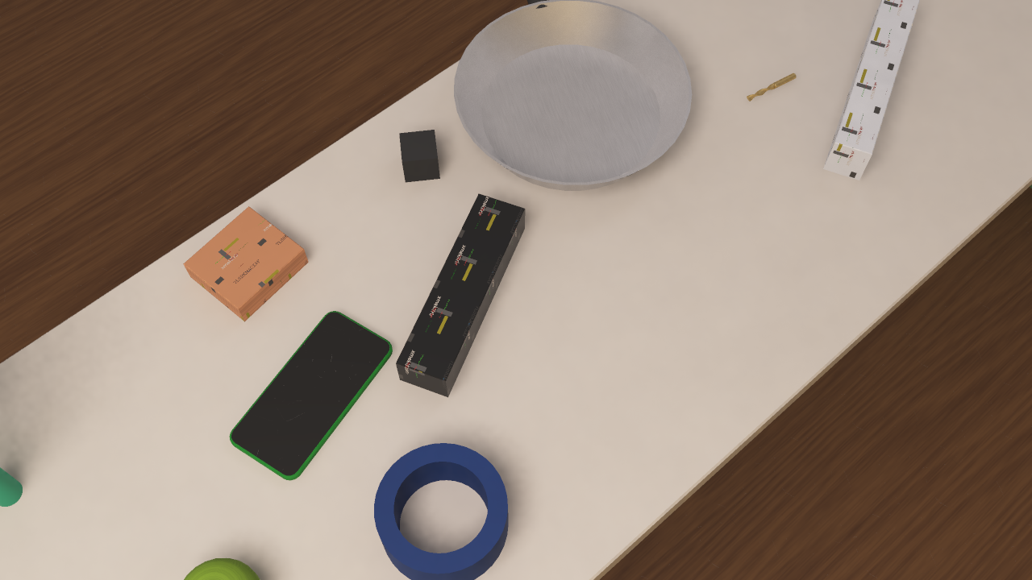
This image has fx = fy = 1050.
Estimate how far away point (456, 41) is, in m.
2.202
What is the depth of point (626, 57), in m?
1.125
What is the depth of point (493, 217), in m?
0.992
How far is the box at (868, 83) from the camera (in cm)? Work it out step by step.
Physical size ≈ 4.0 cm
Opposite edges: (853, 78), (891, 91)
Apparent size = √((891 - 853)² + (91 - 78)²) = 40 px
Distance = focal length · physical size / apparent size = 1050 · 4.0 / 40 = 105.0 cm
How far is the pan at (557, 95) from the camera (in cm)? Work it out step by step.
Physical size ≈ 23.9 cm
Opposite edges: (454, 95), (691, 95)
Apparent size = 691 - 454 = 237 px
Distance = focal length · physical size / apparent size = 1050 · 23.9 / 237 = 105.9 cm
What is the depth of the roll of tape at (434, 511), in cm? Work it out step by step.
Physical size ≈ 10.7 cm
Opposite edges: (374, 511), (507, 511)
Apparent size = 507 - 374 = 133 px
Distance = focal length · physical size / apparent size = 1050 · 10.7 / 133 = 84.5 cm
